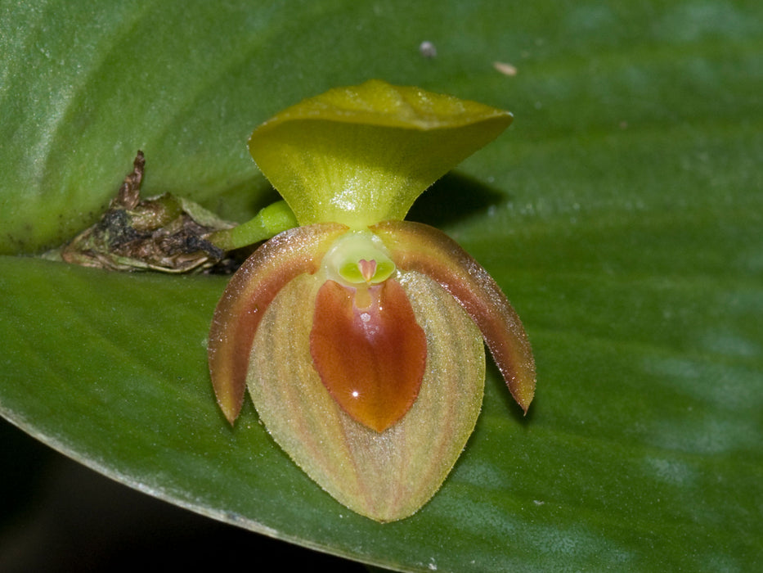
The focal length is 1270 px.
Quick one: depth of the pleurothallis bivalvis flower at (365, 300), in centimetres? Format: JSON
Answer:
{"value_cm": 4.7}
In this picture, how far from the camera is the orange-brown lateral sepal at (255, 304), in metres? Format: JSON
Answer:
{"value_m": 0.046}
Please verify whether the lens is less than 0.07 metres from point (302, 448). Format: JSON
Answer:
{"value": true}
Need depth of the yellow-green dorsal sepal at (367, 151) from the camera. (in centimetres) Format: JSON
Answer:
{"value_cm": 4.6}
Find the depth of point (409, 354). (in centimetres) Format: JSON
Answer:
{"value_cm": 4.6}
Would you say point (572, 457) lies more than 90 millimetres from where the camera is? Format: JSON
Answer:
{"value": false}
